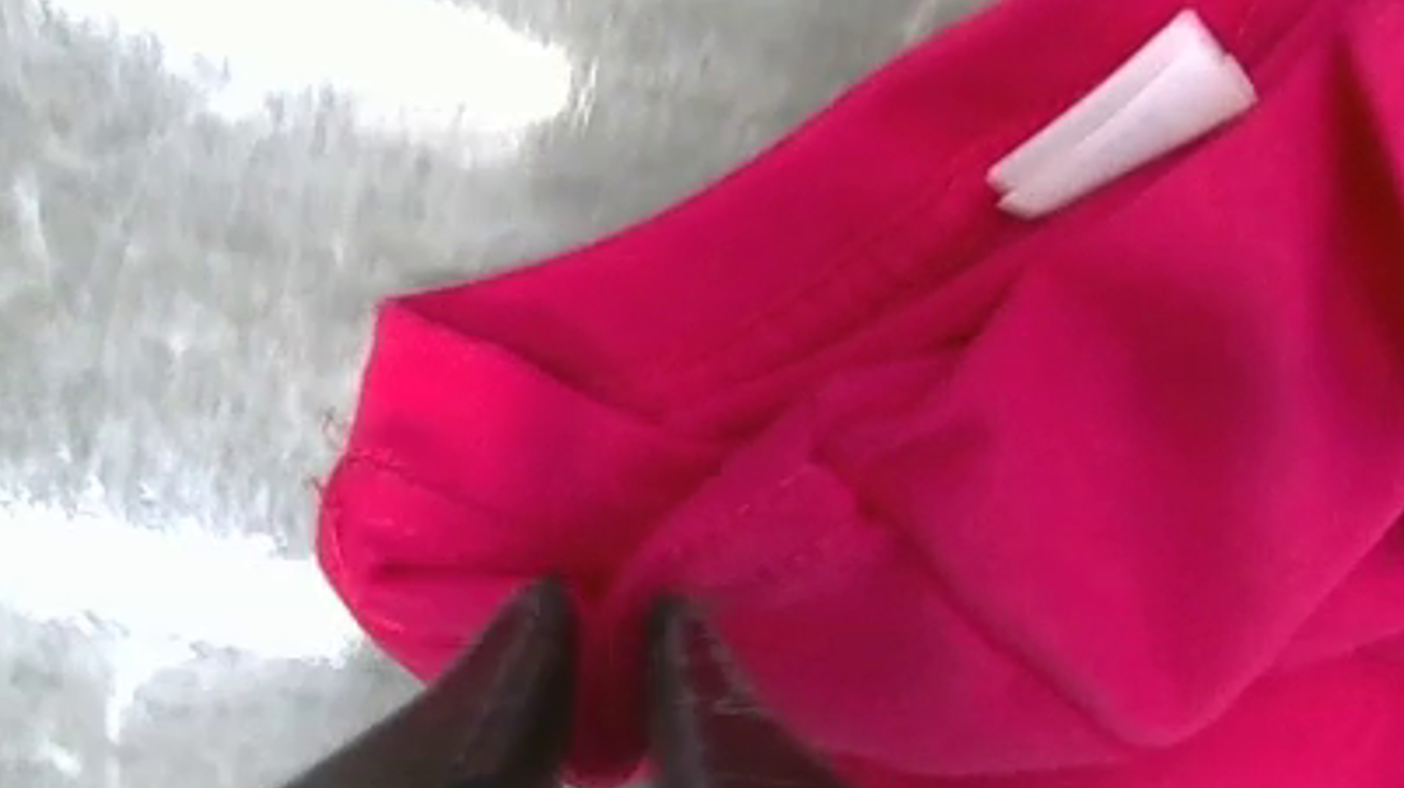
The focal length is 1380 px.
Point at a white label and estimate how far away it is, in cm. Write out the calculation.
Position in the image: (1181, 82)
Opposite edges: (1026, 215), (1224, 52)
Span in the image = √((1224 - 1026)² + (215 - 52)²) = 256 px
Real span ≈ 2.7 cm
Depth = focal length · real span / span in the image = 1380 · 2.7 / 256 = 14.6 cm
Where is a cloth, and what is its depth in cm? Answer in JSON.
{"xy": [1290, 509], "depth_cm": 15.4}
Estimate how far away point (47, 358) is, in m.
0.168
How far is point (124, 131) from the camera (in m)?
0.164
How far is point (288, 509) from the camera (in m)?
0.174
